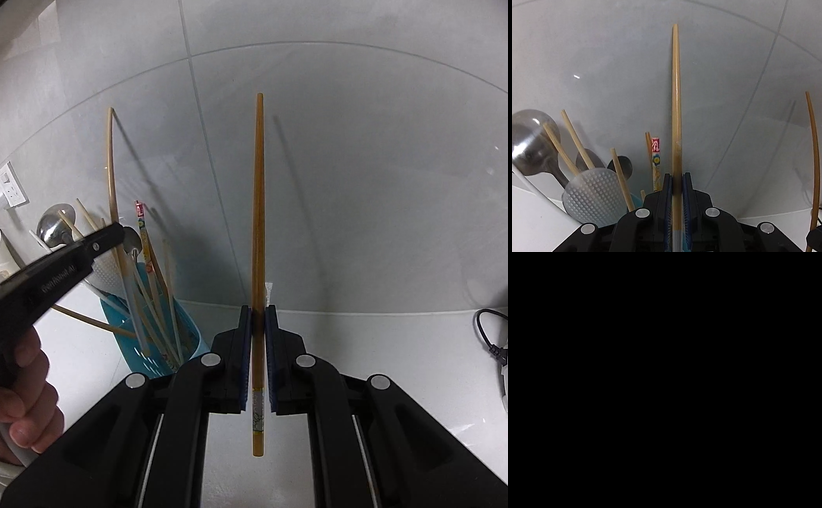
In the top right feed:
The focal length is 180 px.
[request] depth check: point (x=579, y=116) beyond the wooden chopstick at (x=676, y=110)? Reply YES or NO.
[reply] YES.
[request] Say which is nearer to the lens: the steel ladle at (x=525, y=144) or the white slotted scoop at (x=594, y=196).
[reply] steel ladle
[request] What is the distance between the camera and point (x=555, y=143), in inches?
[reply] 4.8
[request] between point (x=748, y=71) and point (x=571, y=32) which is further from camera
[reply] point (x=748, y=71)
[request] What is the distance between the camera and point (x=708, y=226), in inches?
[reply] 2.7
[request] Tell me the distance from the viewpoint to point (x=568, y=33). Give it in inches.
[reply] 4.9
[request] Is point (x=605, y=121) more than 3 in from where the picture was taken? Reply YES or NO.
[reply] YES.
